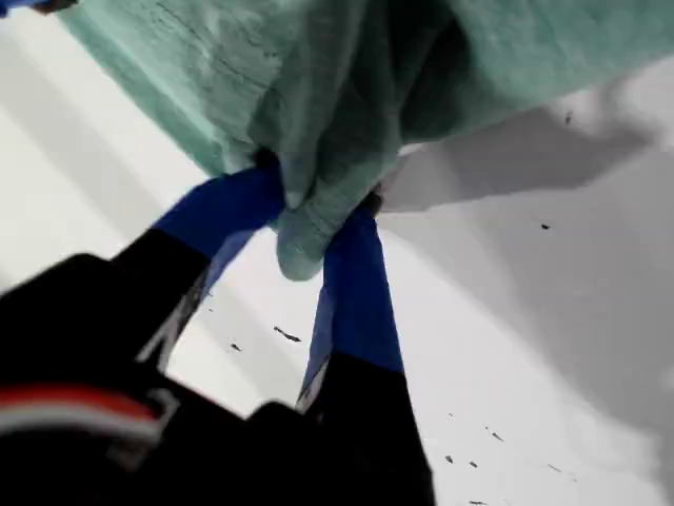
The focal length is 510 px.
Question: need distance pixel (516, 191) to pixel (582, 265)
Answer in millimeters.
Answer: 27 millimeters.

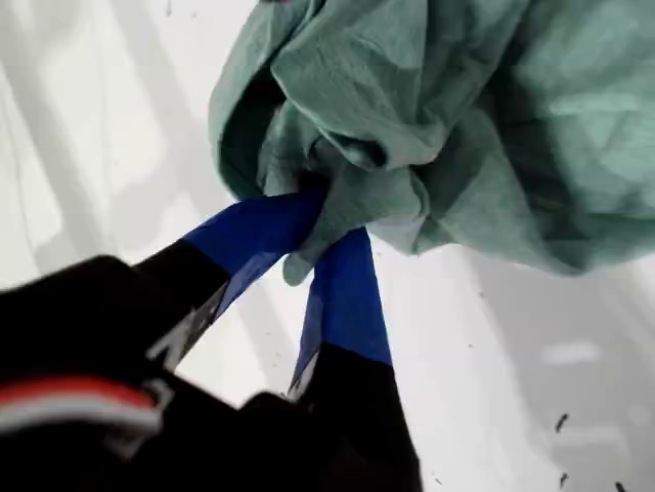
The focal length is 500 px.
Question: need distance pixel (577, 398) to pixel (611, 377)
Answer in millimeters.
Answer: 20 millimeters.

